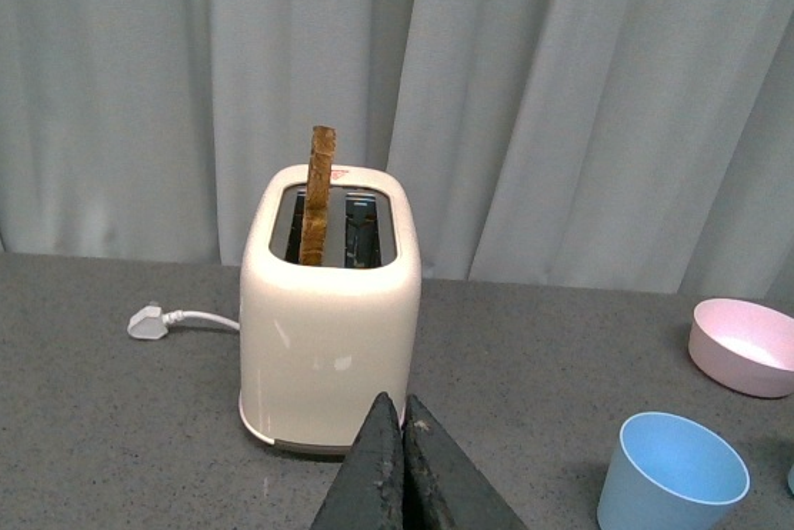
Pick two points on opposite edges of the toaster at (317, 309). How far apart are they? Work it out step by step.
Actual size: about 12.2 cm
Opposite edges: (241, 307), (418, 312)
Size in pixels = sqrt((418 - 241)^2 + (312 - 307)^2) = 177 px
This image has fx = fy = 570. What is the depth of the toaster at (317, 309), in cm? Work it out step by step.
Depth = focal length * actual size / size in pixels = 570 * 12.2 / 177 = 39.3 cm
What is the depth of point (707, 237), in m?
0.679
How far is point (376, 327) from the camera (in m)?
0.382
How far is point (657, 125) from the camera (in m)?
0.583
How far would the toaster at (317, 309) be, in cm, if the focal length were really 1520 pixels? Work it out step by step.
Depth = focal length * actual size / size in pixels = 1520 * 12.2 / 177 = 104.8 cm
